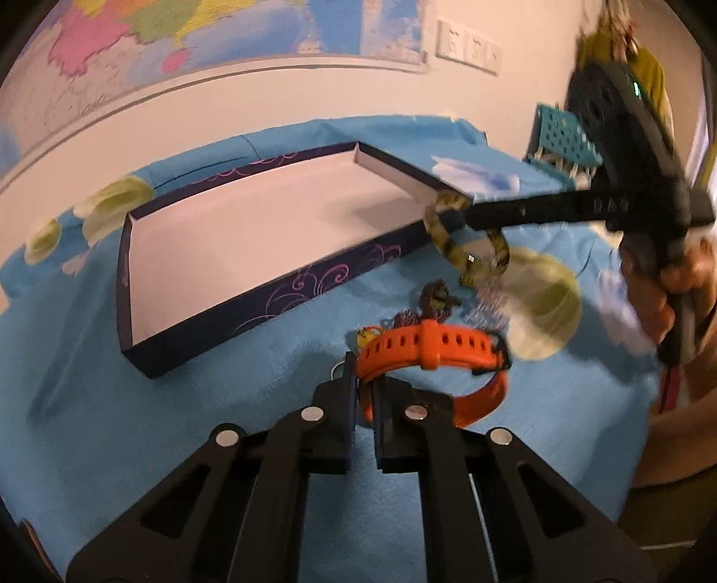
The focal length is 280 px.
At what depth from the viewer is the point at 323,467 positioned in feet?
0.210

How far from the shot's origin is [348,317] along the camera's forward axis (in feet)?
0.565

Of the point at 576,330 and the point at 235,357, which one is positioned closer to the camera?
the point at 235,357

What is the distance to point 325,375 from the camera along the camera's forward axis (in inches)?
5.68

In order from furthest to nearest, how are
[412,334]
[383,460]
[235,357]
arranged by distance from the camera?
[235,357], [412,334], [383,460]

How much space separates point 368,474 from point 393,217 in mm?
215

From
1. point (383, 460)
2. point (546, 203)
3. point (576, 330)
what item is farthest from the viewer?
point (576, 330)

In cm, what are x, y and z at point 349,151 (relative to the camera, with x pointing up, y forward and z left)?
(18.1, 33.4, 1.5)

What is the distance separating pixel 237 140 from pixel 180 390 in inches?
12.67

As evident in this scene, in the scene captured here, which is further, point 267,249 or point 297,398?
point 267,249

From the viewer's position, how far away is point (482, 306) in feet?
0.608

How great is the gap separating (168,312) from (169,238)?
96 mm

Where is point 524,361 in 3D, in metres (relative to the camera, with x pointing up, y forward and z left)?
(-0.047, 0.155, -0.108)

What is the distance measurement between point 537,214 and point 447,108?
514 mm

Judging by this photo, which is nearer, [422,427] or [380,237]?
[422,427]

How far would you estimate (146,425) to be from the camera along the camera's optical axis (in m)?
0.105

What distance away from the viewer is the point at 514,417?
0.422 feet

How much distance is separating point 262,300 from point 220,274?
0.209 feet

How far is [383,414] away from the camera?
8.1cm

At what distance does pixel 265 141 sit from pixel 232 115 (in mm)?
63

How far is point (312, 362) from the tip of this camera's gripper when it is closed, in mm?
33

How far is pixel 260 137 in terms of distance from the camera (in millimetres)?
320

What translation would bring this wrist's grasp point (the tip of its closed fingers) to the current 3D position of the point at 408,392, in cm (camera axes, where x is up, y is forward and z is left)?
(-0.2, -3.9, -1.7)

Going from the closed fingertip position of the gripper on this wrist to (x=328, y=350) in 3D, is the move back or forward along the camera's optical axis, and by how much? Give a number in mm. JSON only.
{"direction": "forward", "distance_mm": 24}

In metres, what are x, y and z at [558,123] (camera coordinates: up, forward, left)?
(0.571, 0.639, -0.681)

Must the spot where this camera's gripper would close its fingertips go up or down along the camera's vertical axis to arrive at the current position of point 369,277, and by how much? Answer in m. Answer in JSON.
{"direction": "up", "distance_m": 0.043}

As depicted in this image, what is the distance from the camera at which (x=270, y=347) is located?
15.3 centimetres
